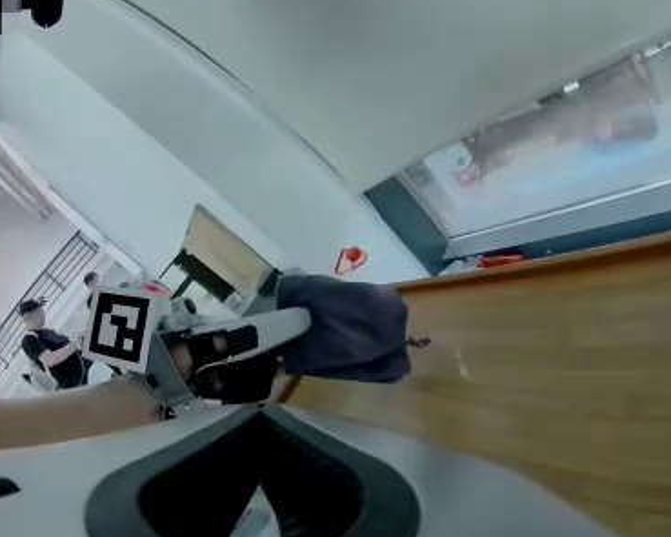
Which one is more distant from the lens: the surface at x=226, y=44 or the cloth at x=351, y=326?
My answer is the surface at x=226, y=44.
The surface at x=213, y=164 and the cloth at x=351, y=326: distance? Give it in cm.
40.9 centimetres or so.
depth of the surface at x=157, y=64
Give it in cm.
The surface at x=157, y=64 sits about 41.6 centimetres away.
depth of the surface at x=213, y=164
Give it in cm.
46.3 centimetres or so.
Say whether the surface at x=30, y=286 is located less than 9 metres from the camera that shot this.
yes
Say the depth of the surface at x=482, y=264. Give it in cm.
The depth is 67.7 centimetres.
